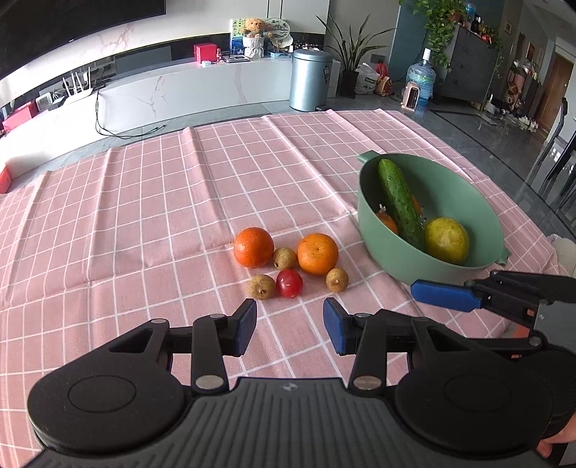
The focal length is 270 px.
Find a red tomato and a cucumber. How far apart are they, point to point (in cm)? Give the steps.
Red tomato: pixel (289, 283), depth ≈ 25.9 cm
Cucumber: pixel (400, 202), depth ≈ 29.6 cm
Gap across the image ≈ 15.7 cm
Depth gap = 29.6 − 25.9 = 3.7 cm
Distance = √(gap across the image² + depth gap²) = √(15.7² + 3.7²) = 16.1 cm
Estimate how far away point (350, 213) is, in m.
0.359
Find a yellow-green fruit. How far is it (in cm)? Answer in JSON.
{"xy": [446, 240], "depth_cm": 27.0}
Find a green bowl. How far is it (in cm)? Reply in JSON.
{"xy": [464, 187], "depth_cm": 31.6}
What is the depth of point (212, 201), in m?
0.353
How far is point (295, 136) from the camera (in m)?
0.499
